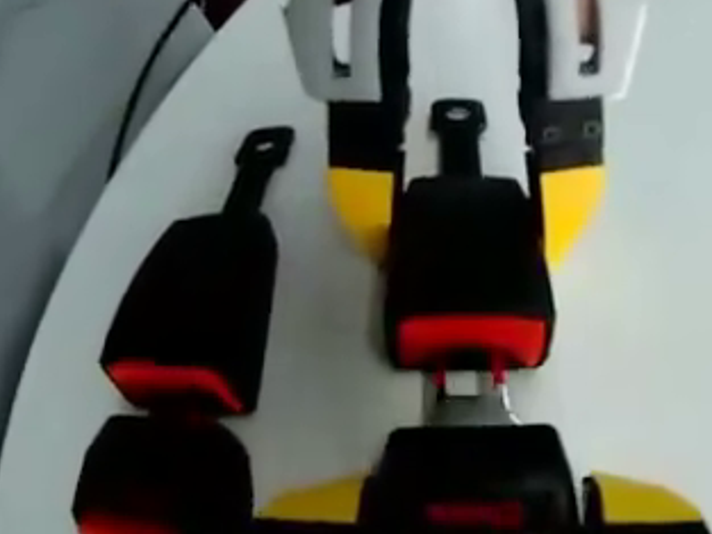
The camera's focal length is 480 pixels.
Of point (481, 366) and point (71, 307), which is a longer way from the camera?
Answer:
point (71, 307)
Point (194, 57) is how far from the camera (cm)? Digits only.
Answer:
37.0
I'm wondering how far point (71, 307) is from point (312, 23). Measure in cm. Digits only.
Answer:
16.5
